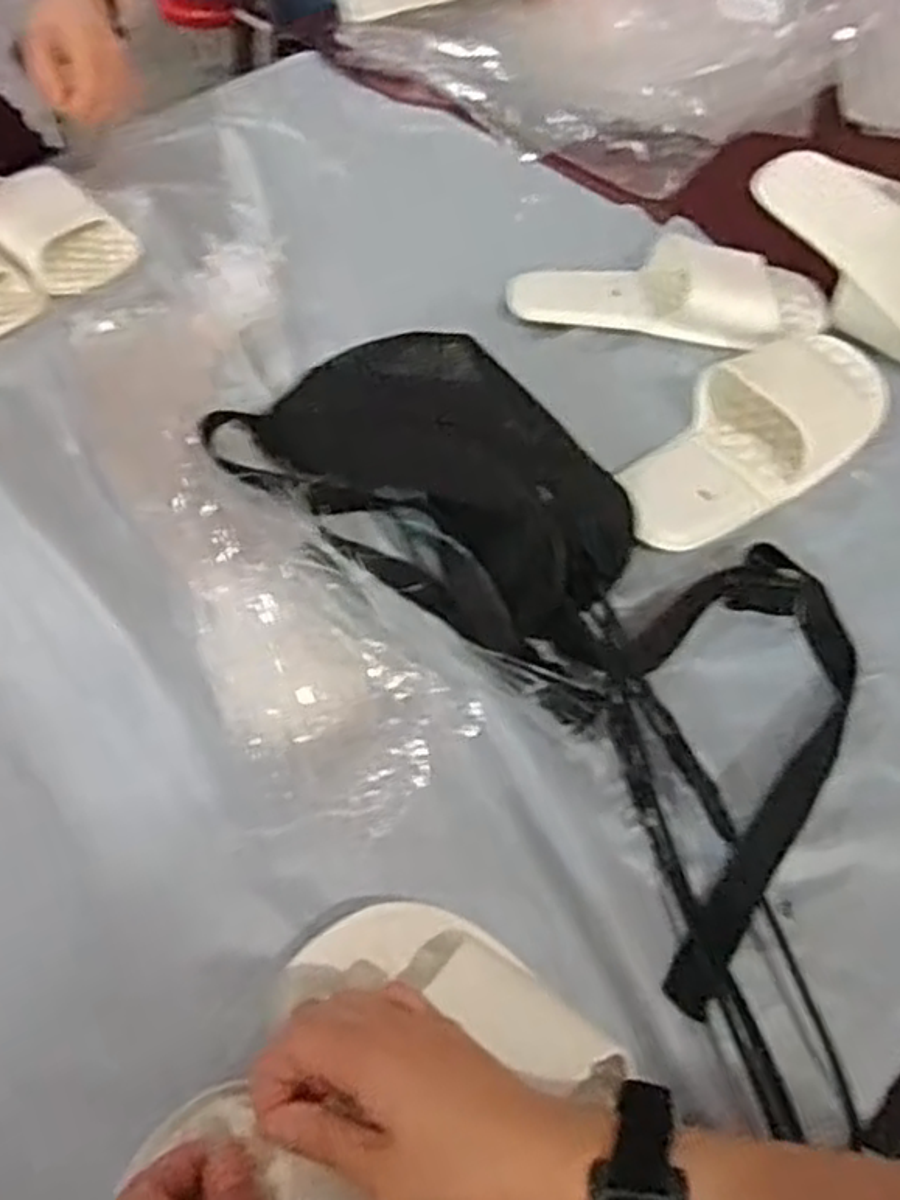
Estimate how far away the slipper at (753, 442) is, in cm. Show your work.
Opposite edges: (630, 499), (874, 364)
Actual size across the view ~ 18.9 cm
Size in the image = sqrt((874 - 630)**2 + (499 - 364)**2) = 279 px
Focal length ~ 1030 px
Depth = focal length * actual size / size in the image = 1030 * 18.9 / 279 = 69.8 cm
